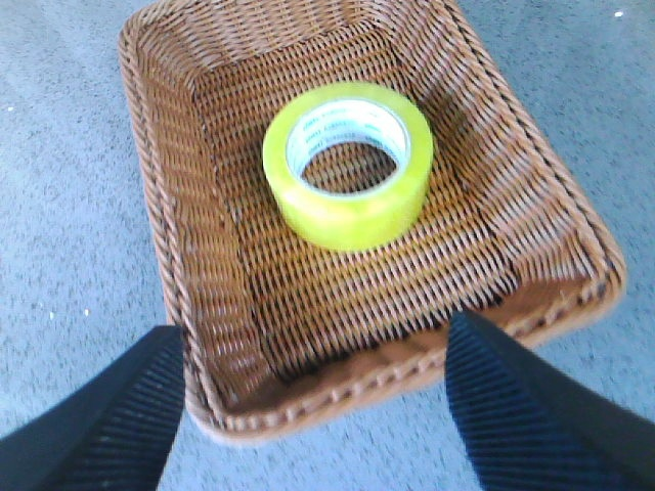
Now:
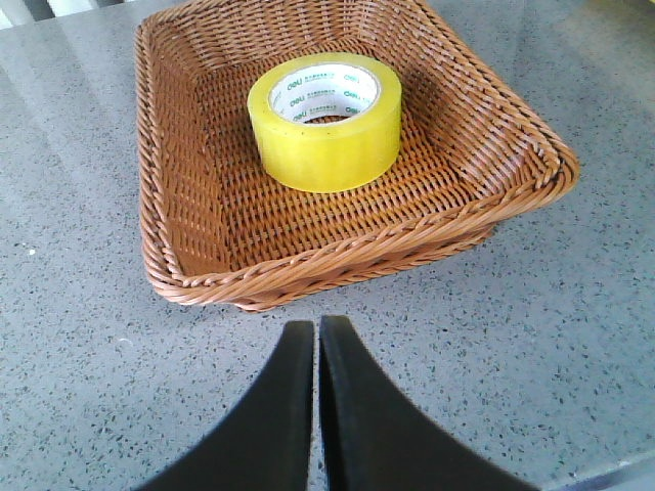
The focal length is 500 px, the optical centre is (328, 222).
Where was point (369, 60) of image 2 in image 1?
[395, 97]
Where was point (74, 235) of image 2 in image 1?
[91, 294]
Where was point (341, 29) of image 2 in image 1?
[352, 10]
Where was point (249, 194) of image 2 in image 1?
[269, 250]
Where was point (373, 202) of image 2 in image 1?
[401, 263]
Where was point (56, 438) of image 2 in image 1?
out of view
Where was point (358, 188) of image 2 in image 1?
[384, 244]
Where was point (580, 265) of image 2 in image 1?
[611, 337]
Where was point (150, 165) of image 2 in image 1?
[168, 256]
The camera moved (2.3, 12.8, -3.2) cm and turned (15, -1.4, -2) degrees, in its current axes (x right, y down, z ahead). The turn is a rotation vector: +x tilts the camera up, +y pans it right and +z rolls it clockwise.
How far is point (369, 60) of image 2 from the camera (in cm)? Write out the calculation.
Match in image 1: (395, 97)
Lens distortion: small
Corrected for the turn = (395, 97) rotated by (-15, 1.4, 2) degrees = (407, 233)
Shift in y = 233 - 60 = 173 px
Pixels from centre = 233 - 222 = 11 px
Depth = (focal length * move down - pixels from centre * move ahead) / shift = (500 * 12.8 - 11 * (-3.2)) / 173 = (6400 - (-35.2)) / 173 = 6435.2 / 173 = 37.2 cm
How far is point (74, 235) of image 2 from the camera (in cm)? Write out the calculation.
Match in image 1: (91, 294)
Lens distortion: small
Corrected for the turn = (91, 294) rotated by (-15, 1.4, 2) degrees = (84, 425)
Shift in y = 425 - 235 = 190 px
Pixels from centre = 425 - 222 = 203 px
Depth = (focal length * move down - pixels from centre * move ahead) / shift = (500 * 12.8 - 203 * (-3.2)) / 190 = (6400 - (-649.6)) / 190 = 7049.6 / 190 = 37.1 cm
